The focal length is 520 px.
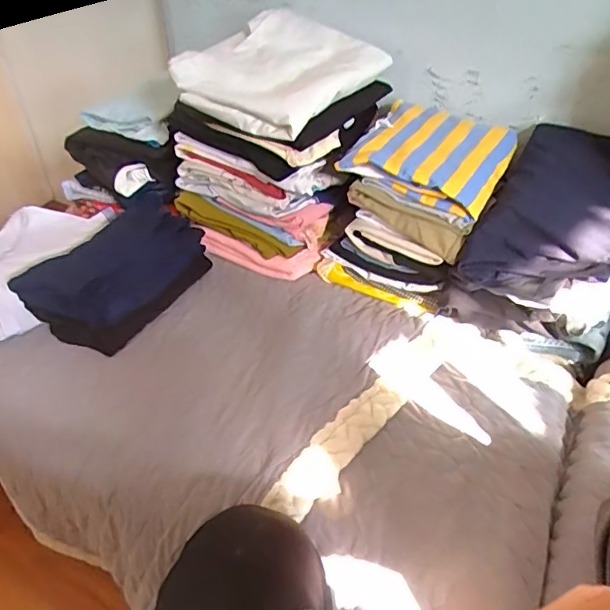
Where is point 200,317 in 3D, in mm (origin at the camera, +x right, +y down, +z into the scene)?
(-153, 18, 755)

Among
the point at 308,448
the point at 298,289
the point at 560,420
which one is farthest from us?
the point at 298,289

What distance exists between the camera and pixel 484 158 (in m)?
0.74

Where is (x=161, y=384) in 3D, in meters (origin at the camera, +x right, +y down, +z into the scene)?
(-0.180, 0.101, 0.653)

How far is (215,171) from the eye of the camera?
0.81 m

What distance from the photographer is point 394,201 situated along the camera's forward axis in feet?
2.43

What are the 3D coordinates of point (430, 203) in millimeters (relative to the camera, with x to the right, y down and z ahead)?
(175, -143, 726)

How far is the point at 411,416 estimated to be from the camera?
61.9cm

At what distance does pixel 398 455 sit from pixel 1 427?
0.51 m

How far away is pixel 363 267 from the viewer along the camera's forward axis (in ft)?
2.65

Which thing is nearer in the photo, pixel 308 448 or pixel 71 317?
pixel 308 448

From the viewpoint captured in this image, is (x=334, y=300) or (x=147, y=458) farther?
(x=334, y=300)

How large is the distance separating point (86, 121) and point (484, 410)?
87.3cm

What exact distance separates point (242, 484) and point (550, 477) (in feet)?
1.10

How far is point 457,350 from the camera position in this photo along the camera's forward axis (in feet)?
2.25

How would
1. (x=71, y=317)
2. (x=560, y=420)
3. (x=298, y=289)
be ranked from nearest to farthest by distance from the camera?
(x=560, y=420) < (x=71, y=317) < (x=298, y=289)

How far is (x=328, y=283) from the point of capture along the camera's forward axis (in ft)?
2.64

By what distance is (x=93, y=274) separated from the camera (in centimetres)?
72.8

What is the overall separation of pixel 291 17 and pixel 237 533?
0.74 m

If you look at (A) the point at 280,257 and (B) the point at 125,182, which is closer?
(A) the point at 280,257

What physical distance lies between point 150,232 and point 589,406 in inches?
25.40

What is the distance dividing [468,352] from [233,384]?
1.017ft

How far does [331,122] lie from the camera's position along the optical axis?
0.75 meters
